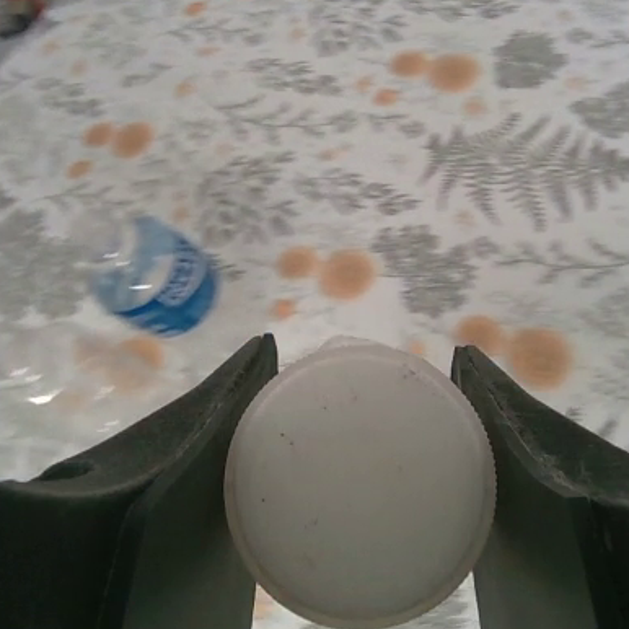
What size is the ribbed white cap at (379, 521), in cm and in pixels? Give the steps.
Physical span ≈ 4.0 cm
Edges: (290, 365), (429, 609)
Span in pixels = √((429 - 290)² + (609 - 365)²) = 281 px
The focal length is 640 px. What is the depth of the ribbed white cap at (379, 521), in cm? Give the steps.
Distance from the camera = focal length · physical span / span in pixels = 640 · 4.0 / 281 = 9.1 cm
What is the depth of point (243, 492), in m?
0.093
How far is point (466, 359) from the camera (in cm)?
13.2
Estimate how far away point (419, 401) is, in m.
0.095
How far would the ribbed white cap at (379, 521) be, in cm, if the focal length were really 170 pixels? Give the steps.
Distance from the camera = focal length · physical span / span in pixels = 170 · 4.0 / 281 = 2.4 cm
